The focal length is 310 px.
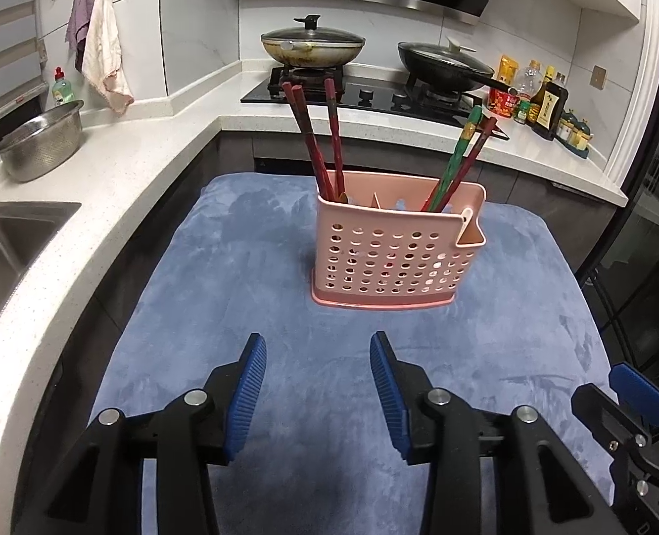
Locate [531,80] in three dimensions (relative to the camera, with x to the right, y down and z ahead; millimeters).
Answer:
(829, -745, 854)

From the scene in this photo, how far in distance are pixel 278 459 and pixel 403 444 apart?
8.91 inches

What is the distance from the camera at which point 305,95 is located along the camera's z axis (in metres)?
0.753

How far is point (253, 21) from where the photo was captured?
2.875ft

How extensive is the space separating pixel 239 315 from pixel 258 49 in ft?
3.737

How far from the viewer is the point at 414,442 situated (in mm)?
66

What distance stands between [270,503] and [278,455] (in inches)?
1.99

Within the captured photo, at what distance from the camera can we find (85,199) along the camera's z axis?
1.240 feet

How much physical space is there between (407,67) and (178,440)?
1.031m

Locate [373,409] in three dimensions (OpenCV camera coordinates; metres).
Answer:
(0.046, 0.143, 0.282)

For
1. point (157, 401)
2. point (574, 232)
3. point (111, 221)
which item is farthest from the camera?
point (574, 232)

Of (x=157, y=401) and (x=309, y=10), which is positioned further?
(x=309, y=10)

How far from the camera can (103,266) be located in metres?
0.325

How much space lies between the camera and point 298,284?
0.382 metres

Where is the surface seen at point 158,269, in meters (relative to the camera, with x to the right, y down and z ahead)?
(-0.237, 0.004, 0.377)

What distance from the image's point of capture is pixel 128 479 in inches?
2.02

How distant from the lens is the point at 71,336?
26.8cm

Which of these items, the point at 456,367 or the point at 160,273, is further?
the point at 160,273

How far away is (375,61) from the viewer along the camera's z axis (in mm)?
991

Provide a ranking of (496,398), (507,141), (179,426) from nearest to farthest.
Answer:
(179,426), (496,398), (507,141)

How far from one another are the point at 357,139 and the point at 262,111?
9.49 inches

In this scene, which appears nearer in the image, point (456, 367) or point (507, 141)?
point (456, 367)

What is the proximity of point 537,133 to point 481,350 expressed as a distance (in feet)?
3.304
